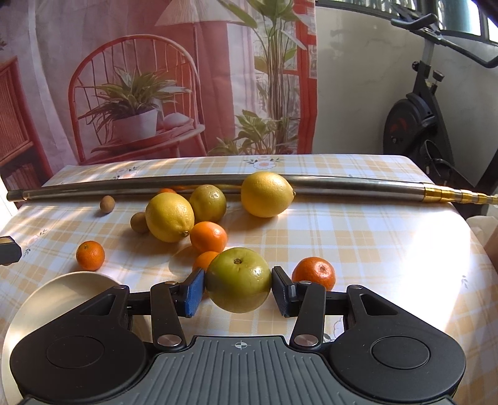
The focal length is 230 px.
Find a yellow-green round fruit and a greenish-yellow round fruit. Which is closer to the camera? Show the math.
Yellow-green round fruit: at (168, 212), depth: about 24.2 cm
Greenish-yellow round fruit: at (237, 276), depth: about 12.8 cm
Comparison: 12.8 < 24.2
Closer to the camera: greenish-yellow round fruit
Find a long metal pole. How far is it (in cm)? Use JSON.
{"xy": [305, 184], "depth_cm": 30.2}
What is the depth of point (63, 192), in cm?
37.3
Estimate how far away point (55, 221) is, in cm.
32.7
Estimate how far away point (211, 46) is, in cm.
57.5
